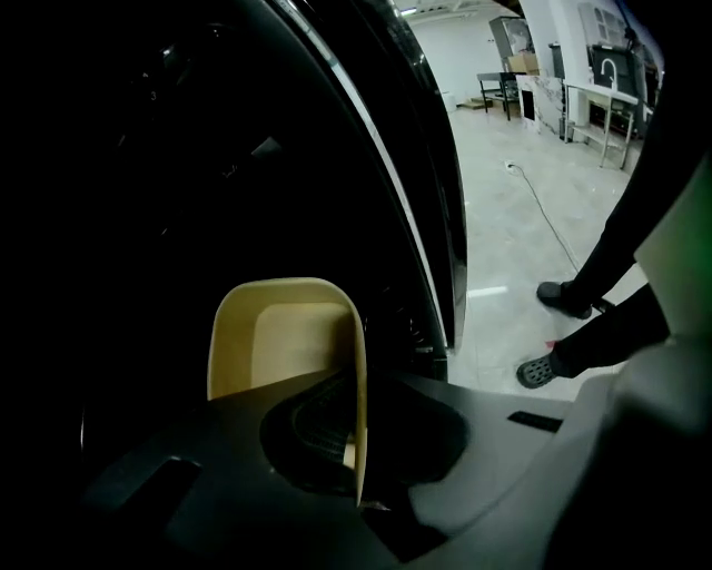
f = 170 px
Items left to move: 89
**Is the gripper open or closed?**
It's hard to tell, because the gripper's jaws can't be made out clearly against the dark background.

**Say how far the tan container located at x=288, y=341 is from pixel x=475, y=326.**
90.7cm

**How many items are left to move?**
89 items

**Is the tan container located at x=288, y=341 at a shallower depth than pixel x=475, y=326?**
Yes

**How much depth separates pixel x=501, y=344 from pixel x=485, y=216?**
36.7cm

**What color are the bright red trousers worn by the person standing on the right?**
They're black, not red.

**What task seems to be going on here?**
Handling a plastic container

